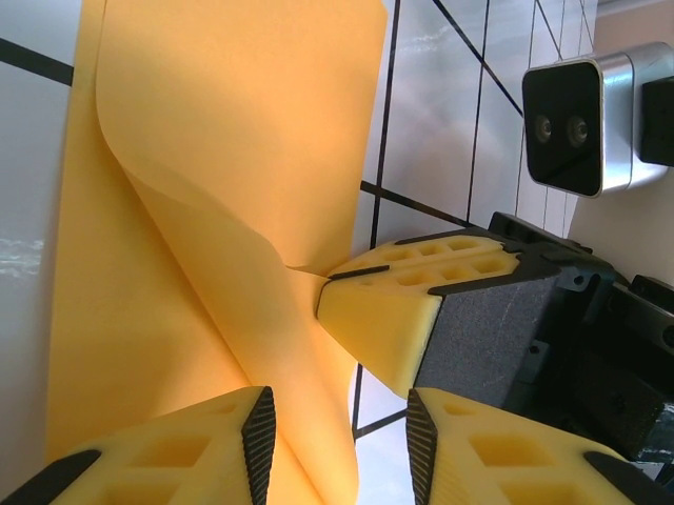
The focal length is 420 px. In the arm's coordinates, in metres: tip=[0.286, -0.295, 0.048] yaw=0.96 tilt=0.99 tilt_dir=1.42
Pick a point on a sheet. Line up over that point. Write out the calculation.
Sheet: at (211, 158)
Spot straight below the gripper: (228, 369)
Gap right in the image ≈ -0.005 m
Gap up in the image ≈ 0.058 m
Image right, in the arm's axes = (cos(yaw), sin(yaw)) = (cos(0.96), sin(0.96)) = (0.574, 0.819)
Image up, in the arm's axes = (-sin(yaw), cos(yaw)) = (-0.819, 0.574)
Move = gap right × image right + gap up × image up = -0.005 × (0.574, 0.819) + 0.058 × (-0.819, 0.574) = (-0.050, 0.029) m
New position = tip + move = (0.286, -0.295) + (-0.050, 0.029) = (0.236, -0.266) m
Length of the move = √((-0.050)² + 0.029²) = 0.058 m
Already lined up (within 0.02 m)? 0.058 ≥ 0.02, so no
